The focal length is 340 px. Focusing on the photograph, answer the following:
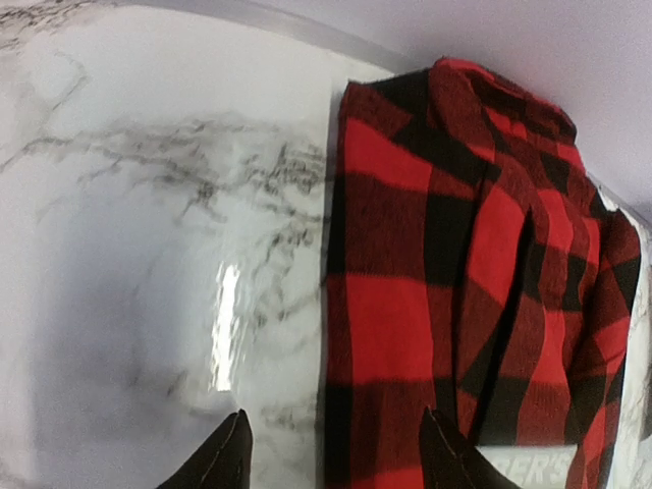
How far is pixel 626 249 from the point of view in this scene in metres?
0.196

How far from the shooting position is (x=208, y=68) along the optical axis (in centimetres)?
11.9

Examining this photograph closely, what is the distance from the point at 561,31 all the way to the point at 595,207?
0.143 meters

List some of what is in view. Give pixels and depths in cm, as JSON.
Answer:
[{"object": "shirt", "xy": [458, 256], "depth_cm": 13.0}]

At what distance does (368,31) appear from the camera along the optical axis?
0.506 feet

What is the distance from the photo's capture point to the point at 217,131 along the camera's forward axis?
0.382ft

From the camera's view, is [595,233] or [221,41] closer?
[221,41]

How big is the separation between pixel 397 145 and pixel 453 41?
3.51 inches

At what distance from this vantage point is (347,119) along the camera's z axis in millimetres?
132

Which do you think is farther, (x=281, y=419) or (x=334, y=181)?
(x=334, y=181)

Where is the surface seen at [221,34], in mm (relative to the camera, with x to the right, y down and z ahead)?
(-48, -95, 124)

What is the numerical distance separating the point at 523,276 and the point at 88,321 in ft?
0.541

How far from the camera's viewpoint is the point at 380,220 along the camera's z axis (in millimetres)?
124

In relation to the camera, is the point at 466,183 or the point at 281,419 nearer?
the point at 281,419

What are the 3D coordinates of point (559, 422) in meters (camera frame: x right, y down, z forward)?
(0.114, 0.086, 0.132)

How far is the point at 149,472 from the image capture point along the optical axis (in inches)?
3.35

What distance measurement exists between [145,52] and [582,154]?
33.6 cm

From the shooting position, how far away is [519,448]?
12.4 centimetres
